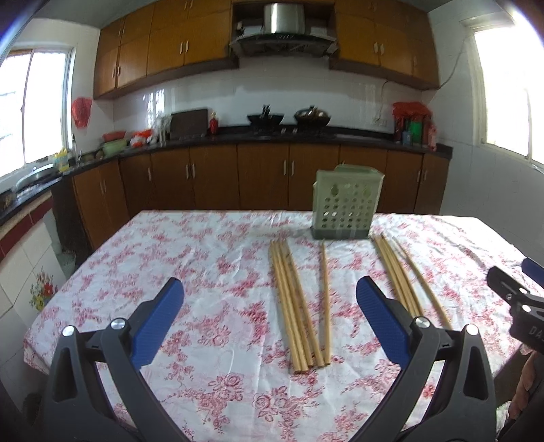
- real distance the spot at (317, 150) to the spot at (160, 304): 150 cm.
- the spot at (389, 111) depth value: 171 cm.
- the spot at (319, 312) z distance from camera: 25 cm.
